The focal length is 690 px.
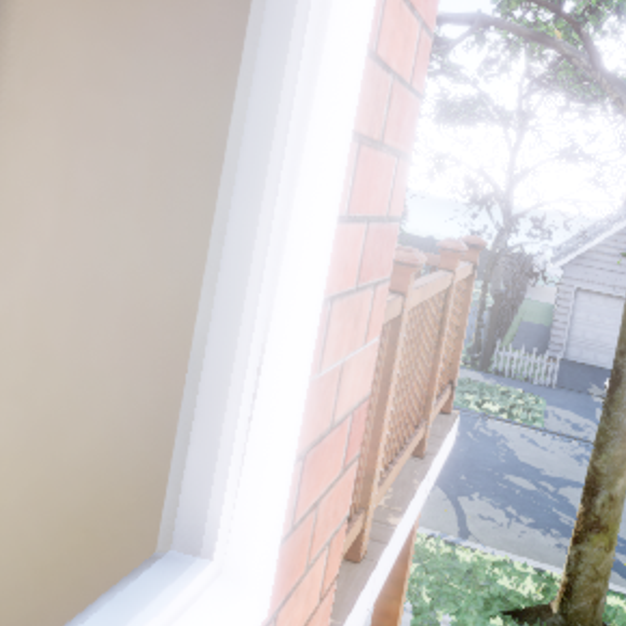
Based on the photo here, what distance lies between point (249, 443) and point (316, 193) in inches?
12.6

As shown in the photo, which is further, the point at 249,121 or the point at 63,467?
the point at 63,467

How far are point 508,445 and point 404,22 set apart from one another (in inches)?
633

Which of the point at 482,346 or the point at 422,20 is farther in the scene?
the point at 482,346

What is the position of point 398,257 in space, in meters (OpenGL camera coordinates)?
(0.30, 0.20, -2.36)

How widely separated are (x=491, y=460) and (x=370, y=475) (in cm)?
1334

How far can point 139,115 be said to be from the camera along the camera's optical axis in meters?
1.47

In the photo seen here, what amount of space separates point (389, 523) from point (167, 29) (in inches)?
84.1

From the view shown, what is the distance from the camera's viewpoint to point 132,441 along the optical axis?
1.57 m

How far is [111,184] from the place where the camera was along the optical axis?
1515mm

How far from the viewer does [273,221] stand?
820 mm

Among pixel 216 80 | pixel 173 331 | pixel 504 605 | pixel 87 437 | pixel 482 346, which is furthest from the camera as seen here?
pixel 482 346

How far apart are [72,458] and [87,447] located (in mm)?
45

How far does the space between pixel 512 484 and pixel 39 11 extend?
13.9m

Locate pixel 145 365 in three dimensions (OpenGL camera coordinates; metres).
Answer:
(-0.34, -0.10, -1.54)

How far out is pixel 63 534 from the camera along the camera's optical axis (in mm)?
1655

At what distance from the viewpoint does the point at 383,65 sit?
1058mm

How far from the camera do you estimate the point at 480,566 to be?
35.7 feet

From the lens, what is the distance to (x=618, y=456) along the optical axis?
866cm

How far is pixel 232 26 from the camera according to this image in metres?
1.37

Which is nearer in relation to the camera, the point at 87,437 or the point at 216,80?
the point at 216,80

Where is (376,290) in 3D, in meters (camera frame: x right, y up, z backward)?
(0.13, 0.05, -1.34)

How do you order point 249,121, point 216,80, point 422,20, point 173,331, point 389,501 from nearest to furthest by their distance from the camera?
point 249,121 < point 422,20 < point 216,80 < point 173,331 < point 389,501
